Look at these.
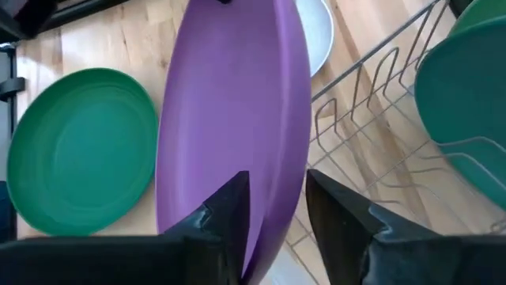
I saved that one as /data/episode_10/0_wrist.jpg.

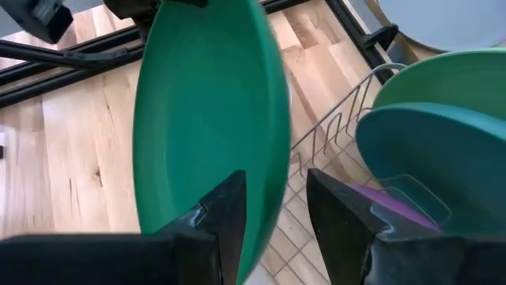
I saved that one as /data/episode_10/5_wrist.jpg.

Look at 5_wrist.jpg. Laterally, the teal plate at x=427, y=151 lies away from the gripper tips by 7.2 inches to the right.
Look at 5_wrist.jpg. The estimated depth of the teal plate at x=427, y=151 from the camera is 11.3 inches.
